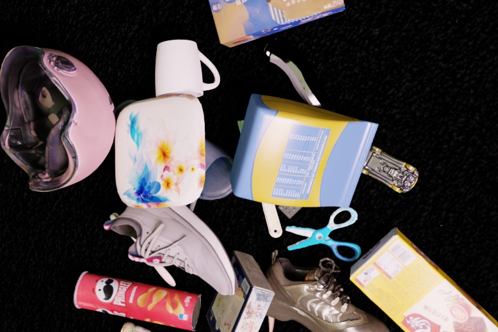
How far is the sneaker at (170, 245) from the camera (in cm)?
100.2
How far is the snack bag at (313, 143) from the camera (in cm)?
94.6
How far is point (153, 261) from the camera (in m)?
1.105
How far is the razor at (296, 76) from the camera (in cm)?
96.9
